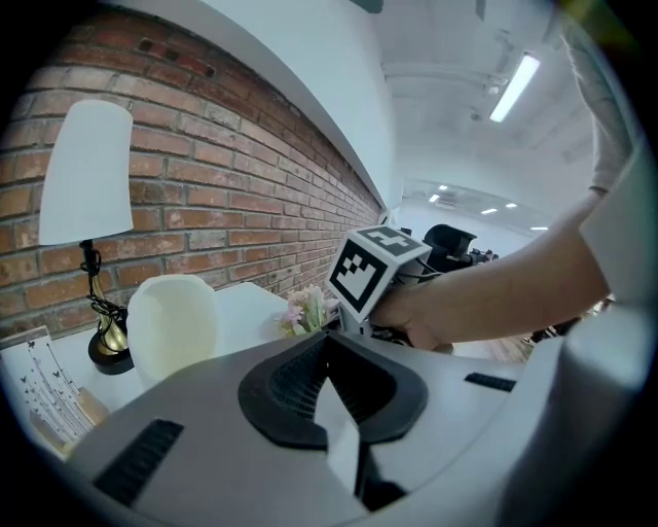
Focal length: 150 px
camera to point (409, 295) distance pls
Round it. 12 cm
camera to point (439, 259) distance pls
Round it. 77 cm
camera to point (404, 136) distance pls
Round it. 233 cm
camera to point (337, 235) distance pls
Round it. 118 cm
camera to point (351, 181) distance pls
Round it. 117 cm
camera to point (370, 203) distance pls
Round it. 192 cm
